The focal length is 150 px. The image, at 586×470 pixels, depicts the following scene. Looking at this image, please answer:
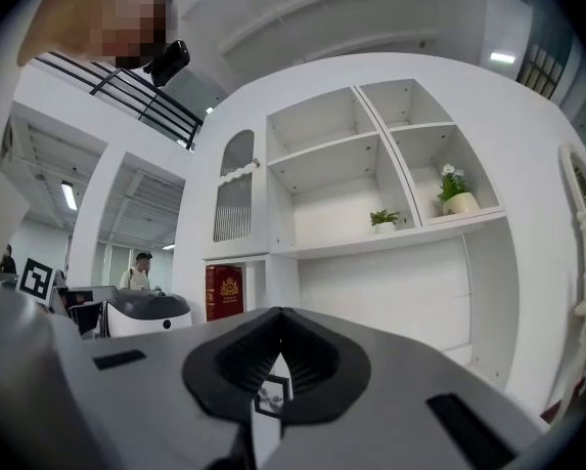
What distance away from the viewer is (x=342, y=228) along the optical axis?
2.034 ft

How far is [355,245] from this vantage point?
39.1 cm

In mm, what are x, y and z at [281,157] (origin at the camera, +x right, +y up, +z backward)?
(-50, 364, -675)

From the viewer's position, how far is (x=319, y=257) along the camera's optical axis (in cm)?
61.3

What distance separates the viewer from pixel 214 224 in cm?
54.6

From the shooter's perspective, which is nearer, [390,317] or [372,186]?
[390,317]

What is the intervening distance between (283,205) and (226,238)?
0.252 meters

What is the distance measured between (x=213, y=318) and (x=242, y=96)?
2312mm

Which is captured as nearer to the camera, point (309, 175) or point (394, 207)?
point (394, 207)

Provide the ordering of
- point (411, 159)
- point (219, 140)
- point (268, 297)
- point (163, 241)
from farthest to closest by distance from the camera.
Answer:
point (163, 241), point (219, 140), point (411, 159), point (268, 297)

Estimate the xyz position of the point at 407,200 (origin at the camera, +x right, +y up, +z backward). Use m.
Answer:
(0.288, 0.087, -0.337)

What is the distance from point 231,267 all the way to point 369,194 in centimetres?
63.7

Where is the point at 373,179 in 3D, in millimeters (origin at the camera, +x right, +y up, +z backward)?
(348, 236, -605)

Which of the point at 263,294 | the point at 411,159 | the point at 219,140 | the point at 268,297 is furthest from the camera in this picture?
the point at 219,140

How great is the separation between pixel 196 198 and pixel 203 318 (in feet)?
3.553

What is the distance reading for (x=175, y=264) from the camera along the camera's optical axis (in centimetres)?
127.4

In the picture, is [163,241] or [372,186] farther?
[163,241]

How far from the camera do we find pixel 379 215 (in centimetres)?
43.9

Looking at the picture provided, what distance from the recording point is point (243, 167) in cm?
55.4

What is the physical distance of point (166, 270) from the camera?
4873 mm

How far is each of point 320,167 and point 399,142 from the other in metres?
0.291

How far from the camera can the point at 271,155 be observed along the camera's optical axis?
22.19 inches

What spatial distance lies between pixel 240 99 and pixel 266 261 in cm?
212.1
